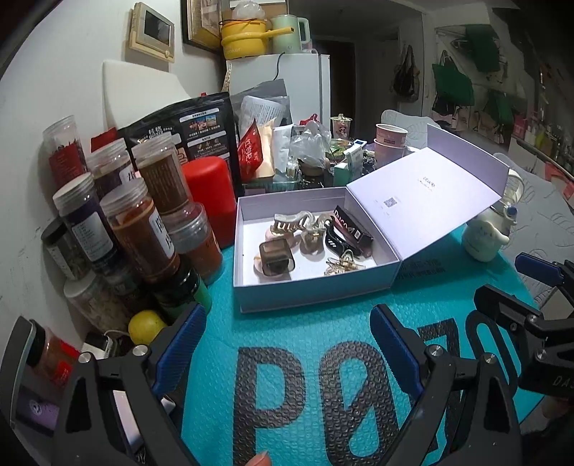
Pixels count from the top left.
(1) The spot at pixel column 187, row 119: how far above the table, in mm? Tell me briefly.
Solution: Its height is 228 millimeters.
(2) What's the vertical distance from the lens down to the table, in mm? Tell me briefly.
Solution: The camera is at 259 millimeters.
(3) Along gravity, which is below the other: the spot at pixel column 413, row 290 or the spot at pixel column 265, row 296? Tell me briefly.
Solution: The spot at pixel column 413, row 290 is lower.
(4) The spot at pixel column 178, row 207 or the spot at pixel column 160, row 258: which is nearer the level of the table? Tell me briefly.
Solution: The spot at pixel column 160, row 258 is lower.
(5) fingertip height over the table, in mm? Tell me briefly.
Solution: I'd estimate 149 millimeters.
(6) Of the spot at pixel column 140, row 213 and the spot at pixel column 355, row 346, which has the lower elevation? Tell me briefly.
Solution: It's the spot at pixel column 355, row 346.
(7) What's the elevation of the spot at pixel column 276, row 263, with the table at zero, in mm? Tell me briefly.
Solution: Its height is 36 millimeters.
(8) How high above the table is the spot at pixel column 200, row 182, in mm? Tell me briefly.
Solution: It's 136 millimeters up.
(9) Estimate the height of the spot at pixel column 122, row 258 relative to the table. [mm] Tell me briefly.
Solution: It's 113 millimeters up.
